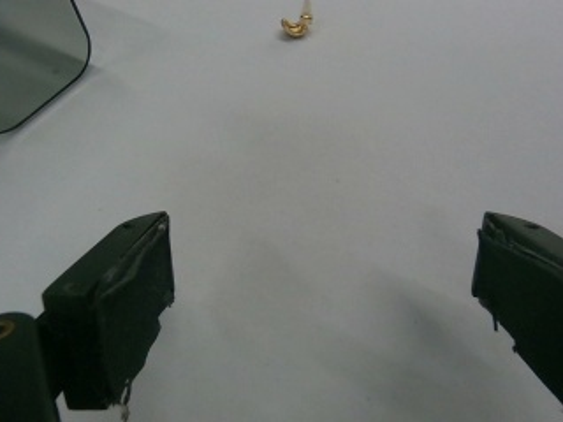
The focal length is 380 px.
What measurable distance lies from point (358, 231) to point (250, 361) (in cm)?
5.4

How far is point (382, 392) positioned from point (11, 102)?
17.7cm

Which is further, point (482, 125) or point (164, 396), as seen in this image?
point (482, 125)

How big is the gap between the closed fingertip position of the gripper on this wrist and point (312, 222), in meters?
0.019

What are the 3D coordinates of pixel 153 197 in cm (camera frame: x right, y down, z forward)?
(-4.5, -0.5, 13.6)

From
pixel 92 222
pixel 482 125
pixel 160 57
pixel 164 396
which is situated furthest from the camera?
pixel 160 57

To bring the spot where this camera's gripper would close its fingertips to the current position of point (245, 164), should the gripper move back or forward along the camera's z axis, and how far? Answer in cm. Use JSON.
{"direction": "forward", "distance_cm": 3.1}

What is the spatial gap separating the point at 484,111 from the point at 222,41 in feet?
0.397

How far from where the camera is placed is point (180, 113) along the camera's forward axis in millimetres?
156

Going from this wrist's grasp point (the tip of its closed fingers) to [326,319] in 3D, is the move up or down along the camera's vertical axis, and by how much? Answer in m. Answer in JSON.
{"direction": "down", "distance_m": 0.024}

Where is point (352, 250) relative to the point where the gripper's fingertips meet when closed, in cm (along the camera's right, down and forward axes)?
(1.2, 0.5, 1.3)

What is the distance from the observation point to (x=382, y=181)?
0.139m

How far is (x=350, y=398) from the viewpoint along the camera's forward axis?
0.339 ft

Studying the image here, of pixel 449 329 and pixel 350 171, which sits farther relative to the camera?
pixel 350 171

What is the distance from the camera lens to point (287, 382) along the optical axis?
10.5 cm

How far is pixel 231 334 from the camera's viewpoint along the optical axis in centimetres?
11.2

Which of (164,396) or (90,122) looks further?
(90,122)

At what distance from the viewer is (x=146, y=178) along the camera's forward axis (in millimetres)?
140

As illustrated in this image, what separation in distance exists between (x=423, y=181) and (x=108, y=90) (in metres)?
0.134

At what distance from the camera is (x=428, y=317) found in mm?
114

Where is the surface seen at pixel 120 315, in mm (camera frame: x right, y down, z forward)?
(-29, 19, 68)

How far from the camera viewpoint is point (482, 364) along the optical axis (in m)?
0.107

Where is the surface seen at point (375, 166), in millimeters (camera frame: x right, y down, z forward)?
(35, -17, 143)

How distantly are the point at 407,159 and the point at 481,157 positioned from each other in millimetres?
29

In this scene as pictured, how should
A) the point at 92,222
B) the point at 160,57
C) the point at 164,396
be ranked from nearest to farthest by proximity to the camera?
1. the point at 164,396
2. the point at 92,222
3. the point at 160,57

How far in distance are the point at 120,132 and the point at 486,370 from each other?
0.150m

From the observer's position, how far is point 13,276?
12.1 cm
